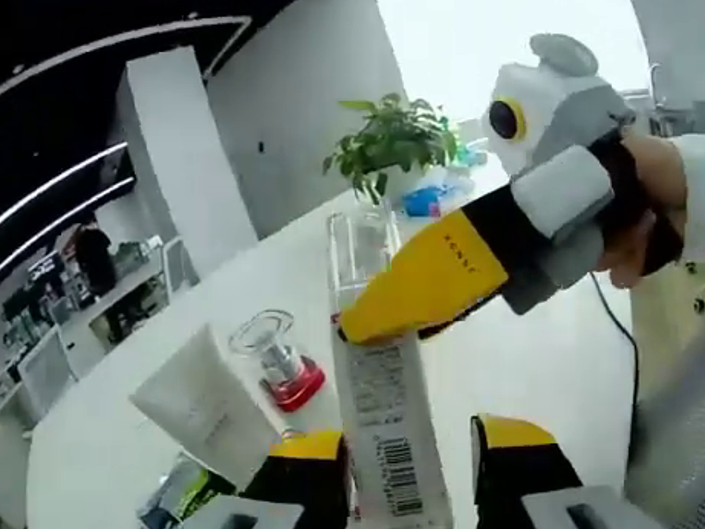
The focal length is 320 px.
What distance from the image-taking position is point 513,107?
13.8cm

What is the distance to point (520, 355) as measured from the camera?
0.291 m

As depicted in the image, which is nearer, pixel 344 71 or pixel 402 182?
pixel 402 182

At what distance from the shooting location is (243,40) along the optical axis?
9.126ft

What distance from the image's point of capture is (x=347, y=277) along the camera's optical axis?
113 millimetres

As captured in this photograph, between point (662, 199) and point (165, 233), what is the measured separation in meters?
3.231

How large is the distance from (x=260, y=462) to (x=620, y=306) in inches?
15.12

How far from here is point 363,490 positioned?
82mm

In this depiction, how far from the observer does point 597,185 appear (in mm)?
78

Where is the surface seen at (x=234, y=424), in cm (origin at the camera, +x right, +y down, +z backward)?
(-6.9, 8.7, -15.7)

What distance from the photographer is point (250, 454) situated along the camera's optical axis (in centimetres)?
15.7

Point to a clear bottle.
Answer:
[392,425]

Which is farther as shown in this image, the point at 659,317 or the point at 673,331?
the point at 659,317

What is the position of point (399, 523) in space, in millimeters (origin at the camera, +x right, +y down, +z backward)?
(11, 80, -76)

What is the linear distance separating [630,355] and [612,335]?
36mm

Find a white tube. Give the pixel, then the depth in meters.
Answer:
(205, 402), 0.148 meters

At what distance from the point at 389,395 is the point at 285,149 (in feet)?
10.901

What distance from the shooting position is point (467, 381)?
29.3 cm

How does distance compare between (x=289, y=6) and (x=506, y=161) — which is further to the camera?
(x=289, y=6)
